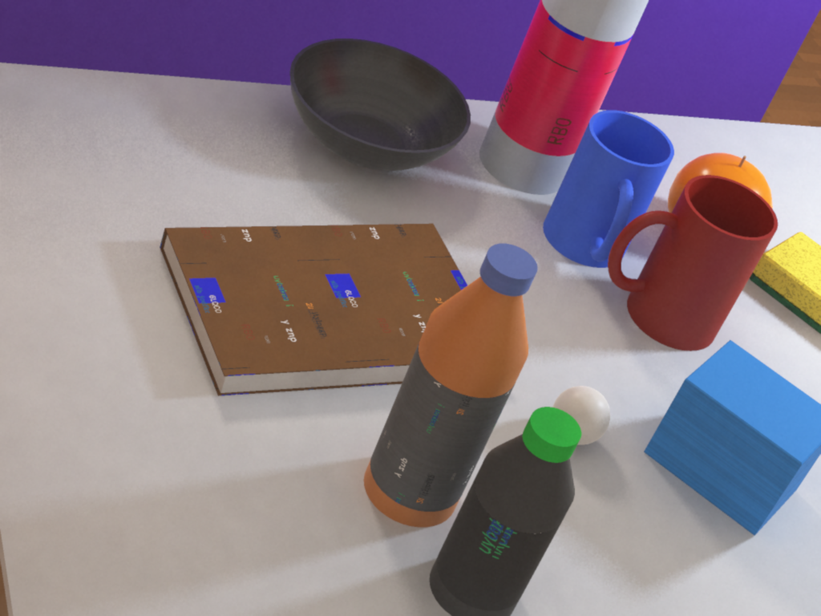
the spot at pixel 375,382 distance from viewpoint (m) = 1.108
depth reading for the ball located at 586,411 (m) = 1.097
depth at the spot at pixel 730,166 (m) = 1.306
